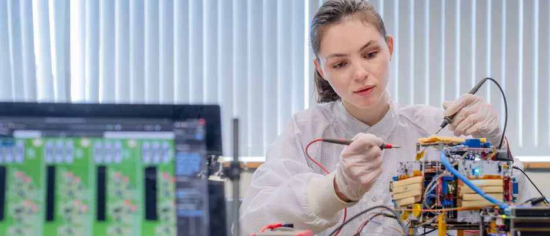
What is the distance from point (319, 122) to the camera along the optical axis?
4.84 ft

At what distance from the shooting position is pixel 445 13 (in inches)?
103

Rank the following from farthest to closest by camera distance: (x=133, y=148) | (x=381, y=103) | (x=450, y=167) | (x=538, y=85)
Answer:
(x=538, y=85) → (x=381, y=103) → (x=450, y=167) → (x=133, y=148)

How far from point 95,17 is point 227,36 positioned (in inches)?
28.0

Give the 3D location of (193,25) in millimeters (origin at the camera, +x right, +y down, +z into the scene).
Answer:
(-430, -488, 2654)

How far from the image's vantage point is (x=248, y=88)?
8.66 ft

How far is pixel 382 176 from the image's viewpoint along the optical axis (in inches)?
53.9

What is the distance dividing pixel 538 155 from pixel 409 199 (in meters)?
2.03

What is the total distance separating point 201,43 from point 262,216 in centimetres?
171

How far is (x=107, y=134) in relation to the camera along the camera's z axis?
603mm

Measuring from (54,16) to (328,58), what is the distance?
6.46 ft

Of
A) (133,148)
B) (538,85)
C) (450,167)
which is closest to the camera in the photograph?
(133,148)

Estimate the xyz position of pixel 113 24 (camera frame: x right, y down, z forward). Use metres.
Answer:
(-0.86, -0.50, 2.67)

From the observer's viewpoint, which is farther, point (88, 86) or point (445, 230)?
point (88, 86)

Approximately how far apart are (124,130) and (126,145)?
0.02 metres

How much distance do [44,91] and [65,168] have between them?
2.32 m

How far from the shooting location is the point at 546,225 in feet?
2.27

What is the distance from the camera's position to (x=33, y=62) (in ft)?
8.79

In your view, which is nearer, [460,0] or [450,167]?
[450,167]

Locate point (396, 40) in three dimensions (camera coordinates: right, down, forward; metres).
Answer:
(0.63, -0.40, 2.62)

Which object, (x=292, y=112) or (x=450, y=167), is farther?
(x=292, y=112)

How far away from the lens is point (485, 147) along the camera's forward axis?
2.92 ft

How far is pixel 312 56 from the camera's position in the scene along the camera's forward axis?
2609 mm
